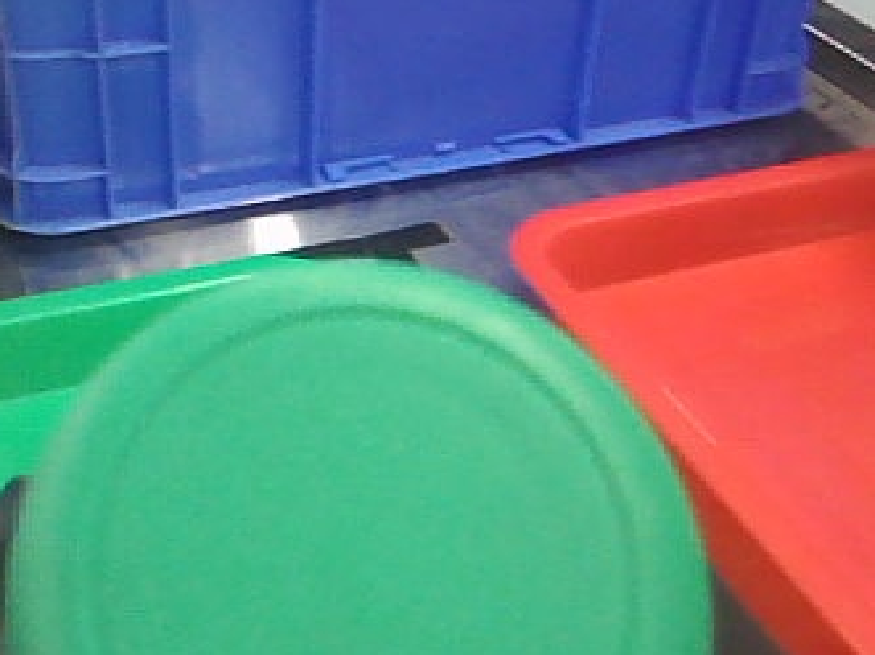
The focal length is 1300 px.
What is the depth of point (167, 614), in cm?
7.1
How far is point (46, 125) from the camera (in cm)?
53.7
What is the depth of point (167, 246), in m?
0.56
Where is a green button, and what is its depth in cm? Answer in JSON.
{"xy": [360, 595], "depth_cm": 7.1}
